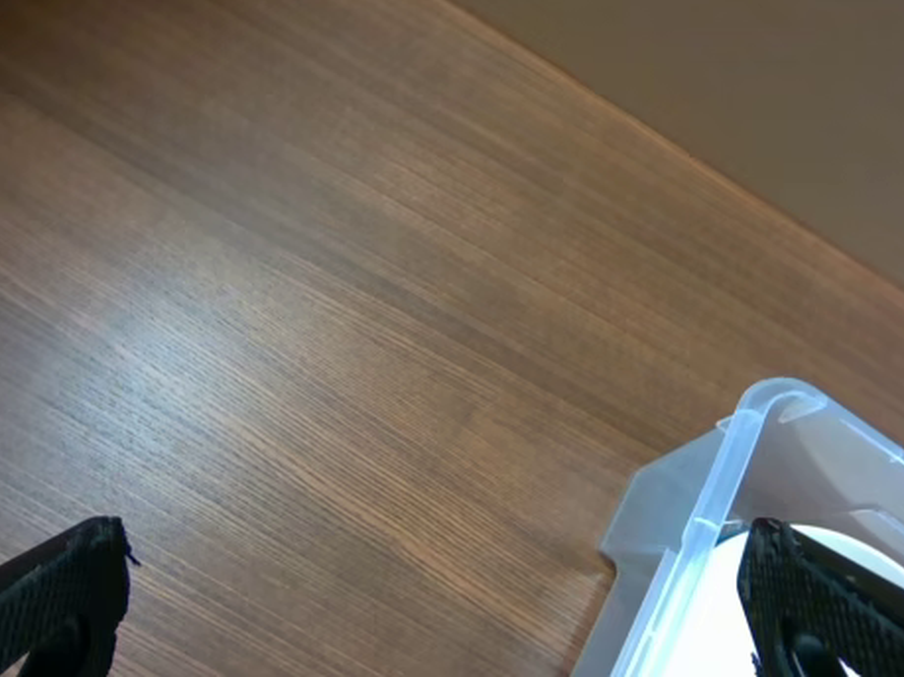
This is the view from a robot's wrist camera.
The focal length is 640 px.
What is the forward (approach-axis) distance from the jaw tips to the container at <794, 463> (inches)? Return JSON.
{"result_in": 7.6}

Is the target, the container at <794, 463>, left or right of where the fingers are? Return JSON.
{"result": "right"}

